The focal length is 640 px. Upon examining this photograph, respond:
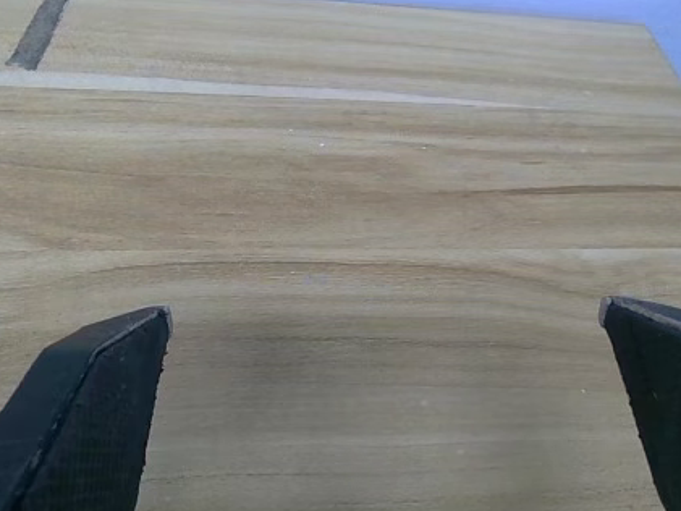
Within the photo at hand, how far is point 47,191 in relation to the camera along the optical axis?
0.18 meters

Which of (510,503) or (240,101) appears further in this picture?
(240,101)

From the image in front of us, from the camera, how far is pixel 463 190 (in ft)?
0.65

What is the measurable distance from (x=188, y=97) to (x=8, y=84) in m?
0.06

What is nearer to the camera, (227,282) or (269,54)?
(227,282)

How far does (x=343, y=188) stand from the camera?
0.19 m

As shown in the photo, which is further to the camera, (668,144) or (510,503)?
(668,144)

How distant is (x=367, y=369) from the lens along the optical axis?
0.15 meters

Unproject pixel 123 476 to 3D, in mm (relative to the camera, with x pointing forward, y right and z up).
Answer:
(84, -29, -30)

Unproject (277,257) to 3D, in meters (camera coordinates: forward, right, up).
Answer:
(0.173, -0.017, -0.001)

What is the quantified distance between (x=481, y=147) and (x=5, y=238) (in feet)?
0.48

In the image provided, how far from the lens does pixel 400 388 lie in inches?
6.03

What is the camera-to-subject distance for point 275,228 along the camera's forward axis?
17.9cm

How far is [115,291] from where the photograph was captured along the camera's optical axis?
159mm

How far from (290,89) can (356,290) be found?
0.279 ft

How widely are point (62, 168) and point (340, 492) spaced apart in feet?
0.39

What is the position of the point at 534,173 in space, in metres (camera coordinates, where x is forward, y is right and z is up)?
(0.209, 0.064, 0.027)

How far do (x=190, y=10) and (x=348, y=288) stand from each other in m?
0.14

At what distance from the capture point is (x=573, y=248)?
190 millimetres

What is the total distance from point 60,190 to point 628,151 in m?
0.19

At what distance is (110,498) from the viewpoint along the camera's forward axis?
79mm
